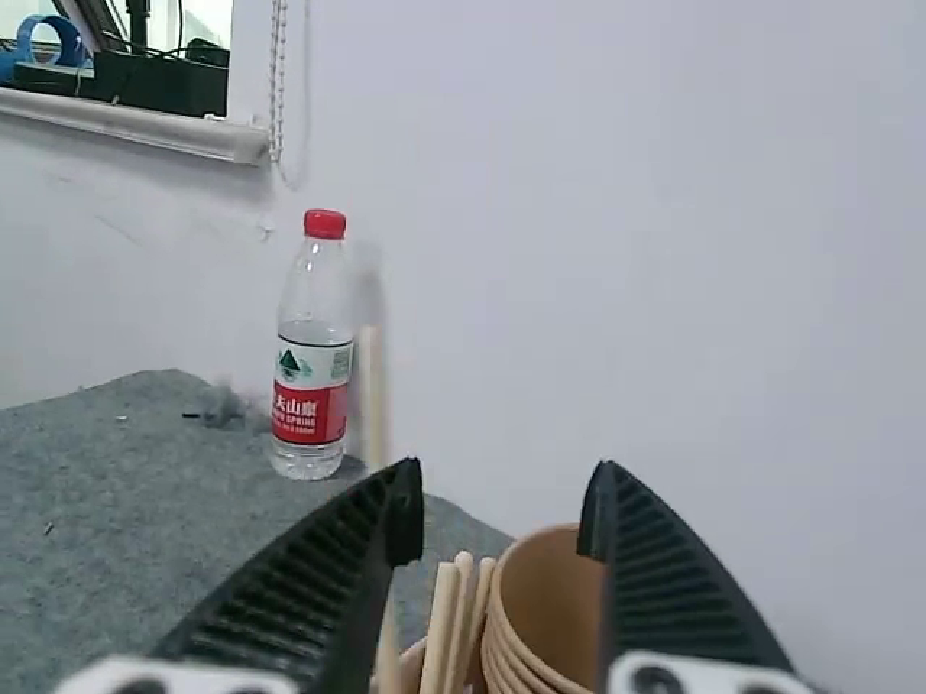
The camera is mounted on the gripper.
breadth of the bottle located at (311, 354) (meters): 0.06
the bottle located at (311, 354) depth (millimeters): 548
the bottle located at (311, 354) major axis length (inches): 9
